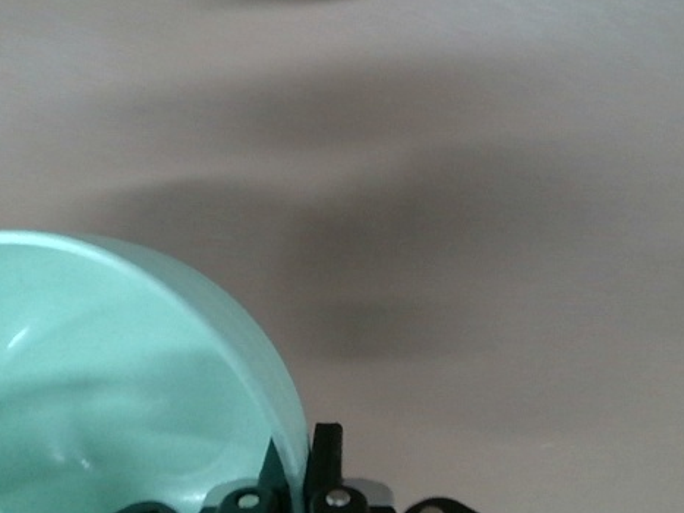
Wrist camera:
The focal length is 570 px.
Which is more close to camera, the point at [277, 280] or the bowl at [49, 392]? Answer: the bowl at [49, 392]
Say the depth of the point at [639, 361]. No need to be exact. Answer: 23 cm
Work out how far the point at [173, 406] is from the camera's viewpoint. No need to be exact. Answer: 19 cm
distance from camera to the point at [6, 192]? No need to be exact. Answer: 26 cm
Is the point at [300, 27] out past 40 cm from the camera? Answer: no
